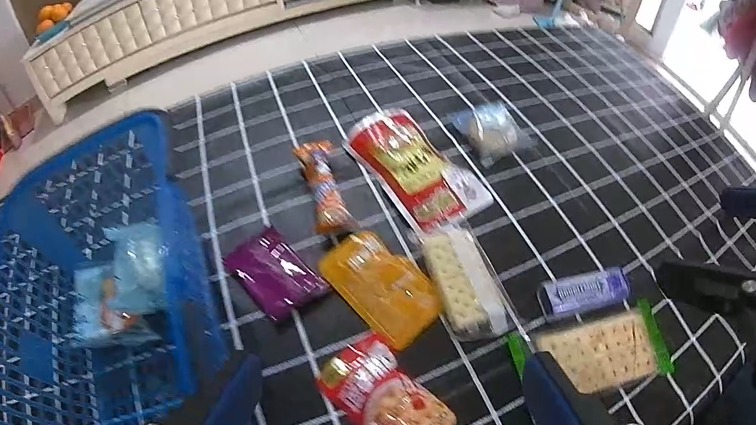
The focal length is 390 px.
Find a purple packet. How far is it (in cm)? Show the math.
Position in the image: (264, 262)
Endpoints: (250, 296), (297, 255)
Apparent size = √((297 - 250)² + (296 - 255)²) = 62 px
Physical size ≈ 5.0 cm
Depth = focal length × physical size / apparent size = 390 × 5.0 / 62 = 31.5 cm
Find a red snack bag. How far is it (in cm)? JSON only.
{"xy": [403, 420], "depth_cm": 23.3}
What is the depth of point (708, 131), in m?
0.435
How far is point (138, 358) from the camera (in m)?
0.261
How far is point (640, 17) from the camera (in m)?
1.354
